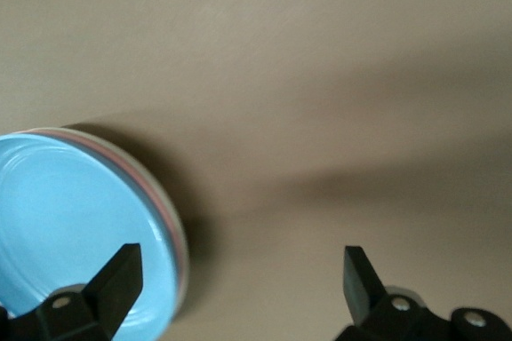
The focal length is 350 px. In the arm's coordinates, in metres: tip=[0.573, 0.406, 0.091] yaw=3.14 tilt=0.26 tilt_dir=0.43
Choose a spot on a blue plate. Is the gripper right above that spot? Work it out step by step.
Blue plate: pixel (62, 208)
Going straight down, the gripper lands at: (282, 182)
Offset right in the picture ≈ -0.180 m
Offset up in the picture ≈ -0.027 m
Picture right, in the arm's axes = (cos(yaw), sin(yaw)) = (cos(3.14), sin(3.14)) = (-1.000, 0.002)
Picture up, in the arm's axes = (-sin(yaw), cos(yaw)) = (-0.002, -1.000)
Move = offset right × picture right + offset up × picture up = -0.180 × (-1.000, 0.002) + (-0.027) × (-0.002, -1.000) = (0.180, 0.027) m
Goal = tip + move = (0.573, 0.406) + (0.180, 0.027) = (0.753, 0.433) m
Distance to move = √(0.180² + 0.027²) = 0.182 m
Lined up (within 0.02 m)? 0.182 ≥ 0.02, so no
